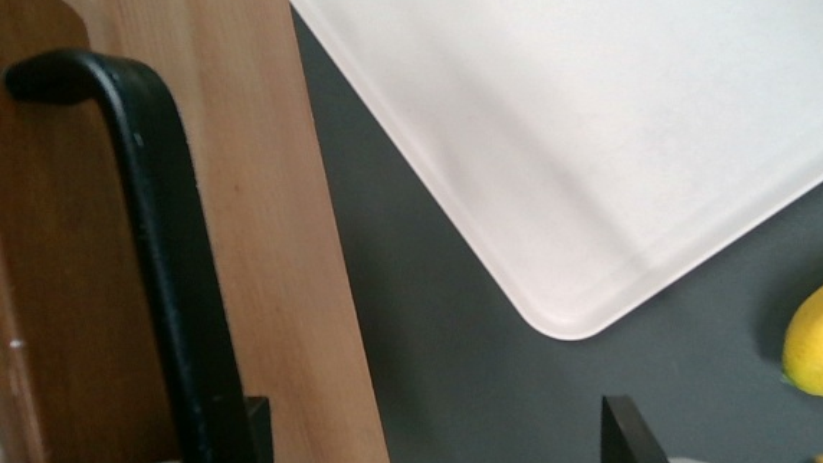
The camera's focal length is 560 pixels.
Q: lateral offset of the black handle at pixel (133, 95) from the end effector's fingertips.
5.2 centimetres to the left
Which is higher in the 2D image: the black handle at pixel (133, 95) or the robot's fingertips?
the black handle at pixel (133, 95)
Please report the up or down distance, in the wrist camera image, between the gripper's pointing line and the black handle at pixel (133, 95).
8.2 centimetres up
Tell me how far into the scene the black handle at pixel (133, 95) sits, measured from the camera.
10.2 centimetres
